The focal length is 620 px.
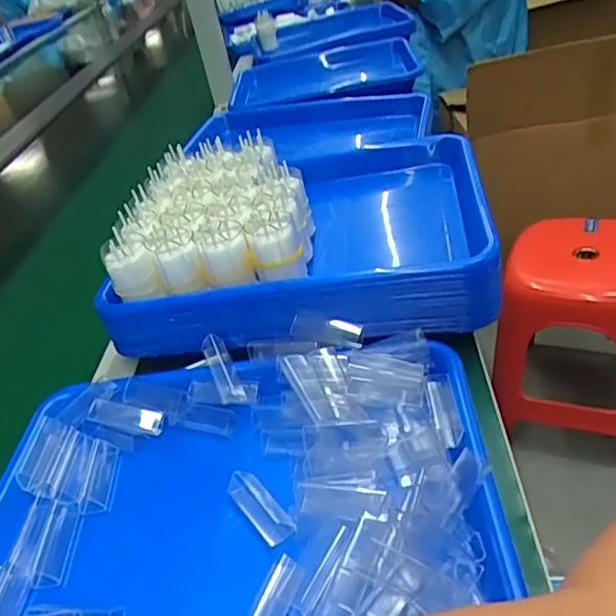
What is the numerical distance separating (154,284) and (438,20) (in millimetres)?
989

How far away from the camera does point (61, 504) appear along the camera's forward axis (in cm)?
42.4

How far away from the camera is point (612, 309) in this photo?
3.467 feet

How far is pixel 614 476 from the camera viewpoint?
47.79 inches

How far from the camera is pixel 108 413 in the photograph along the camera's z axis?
18.51 inches

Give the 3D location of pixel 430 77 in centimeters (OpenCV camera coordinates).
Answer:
(28.3, -53.5, 142.9)

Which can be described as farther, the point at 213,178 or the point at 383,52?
the point at 383,52

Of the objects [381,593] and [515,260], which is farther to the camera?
[515,260]

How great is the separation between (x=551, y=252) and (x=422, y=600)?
36.25 inches

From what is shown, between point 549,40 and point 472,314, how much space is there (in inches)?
40.07

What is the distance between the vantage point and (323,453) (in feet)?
1.343

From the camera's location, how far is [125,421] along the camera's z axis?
0.467m

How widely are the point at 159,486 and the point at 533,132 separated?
4.132 feet

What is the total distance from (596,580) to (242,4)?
1407mm

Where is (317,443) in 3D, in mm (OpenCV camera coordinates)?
(6, 91, 415)

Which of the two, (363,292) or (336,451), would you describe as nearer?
(336,451)

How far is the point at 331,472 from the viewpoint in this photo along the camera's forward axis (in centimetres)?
39.5

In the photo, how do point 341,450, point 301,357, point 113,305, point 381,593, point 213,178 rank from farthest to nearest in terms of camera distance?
point 213,178, point 113,305, point 301,357, point 341,450, point 381,593

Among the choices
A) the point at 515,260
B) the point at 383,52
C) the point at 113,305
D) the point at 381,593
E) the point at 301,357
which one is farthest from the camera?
the point at 515,260

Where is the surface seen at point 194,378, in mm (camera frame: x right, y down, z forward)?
(-89, 55, 479)

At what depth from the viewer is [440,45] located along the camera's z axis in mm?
1347

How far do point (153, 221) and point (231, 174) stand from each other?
8.5 centimetres

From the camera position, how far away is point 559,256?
1125 mm
